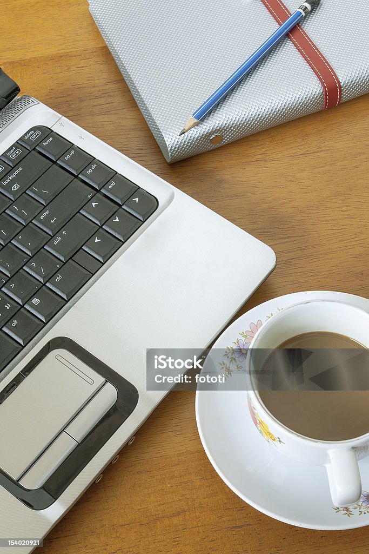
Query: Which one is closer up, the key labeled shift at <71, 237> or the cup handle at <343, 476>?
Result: The cup handle
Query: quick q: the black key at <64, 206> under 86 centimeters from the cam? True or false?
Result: True
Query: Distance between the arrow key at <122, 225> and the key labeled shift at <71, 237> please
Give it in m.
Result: ~0.04 meters
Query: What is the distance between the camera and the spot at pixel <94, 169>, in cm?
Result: ~58 centimeters
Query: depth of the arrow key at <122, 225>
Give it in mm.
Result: ~565 millimeters
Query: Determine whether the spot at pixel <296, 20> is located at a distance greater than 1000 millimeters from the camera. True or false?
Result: False
